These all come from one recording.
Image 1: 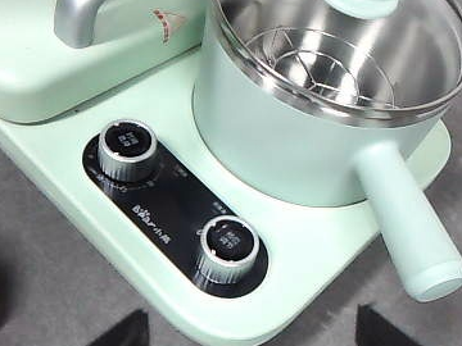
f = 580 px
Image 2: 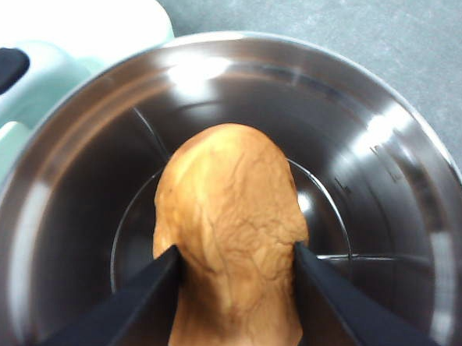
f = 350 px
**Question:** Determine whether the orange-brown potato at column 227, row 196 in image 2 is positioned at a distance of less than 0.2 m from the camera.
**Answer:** Yes

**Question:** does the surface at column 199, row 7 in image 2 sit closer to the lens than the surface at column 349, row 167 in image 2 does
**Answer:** No

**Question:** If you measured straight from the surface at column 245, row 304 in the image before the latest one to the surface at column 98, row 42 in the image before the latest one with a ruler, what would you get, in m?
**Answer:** 0.181 m

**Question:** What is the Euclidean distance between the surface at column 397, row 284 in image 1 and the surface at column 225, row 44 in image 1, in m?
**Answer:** 0.213 m

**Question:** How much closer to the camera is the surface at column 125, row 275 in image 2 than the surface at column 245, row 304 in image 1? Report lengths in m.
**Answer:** 0.152 m

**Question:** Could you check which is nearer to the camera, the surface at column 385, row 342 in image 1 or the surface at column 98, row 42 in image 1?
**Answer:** The surface at column 385, row 342 in image 1

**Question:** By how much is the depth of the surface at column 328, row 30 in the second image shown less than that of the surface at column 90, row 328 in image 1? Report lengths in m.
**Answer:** 0.045 m

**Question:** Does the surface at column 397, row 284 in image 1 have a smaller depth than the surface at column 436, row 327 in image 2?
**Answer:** No

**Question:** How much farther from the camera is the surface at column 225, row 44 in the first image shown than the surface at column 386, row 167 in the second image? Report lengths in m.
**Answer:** 0.176 m

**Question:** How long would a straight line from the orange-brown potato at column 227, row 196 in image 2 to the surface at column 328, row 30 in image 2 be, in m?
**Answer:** 0.248 m

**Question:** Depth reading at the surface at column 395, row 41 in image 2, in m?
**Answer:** 0.299 m

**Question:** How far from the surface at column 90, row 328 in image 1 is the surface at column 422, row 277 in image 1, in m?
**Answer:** 0.194 m

